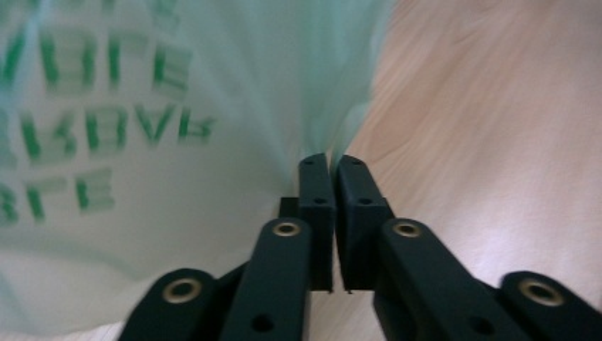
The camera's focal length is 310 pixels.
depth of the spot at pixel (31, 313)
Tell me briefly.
5.1 inches, roughly.
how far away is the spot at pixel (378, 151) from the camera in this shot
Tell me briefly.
Approximately 7.3 inches.
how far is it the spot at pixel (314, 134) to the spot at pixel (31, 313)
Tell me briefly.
The distance is about 5.8 inches.
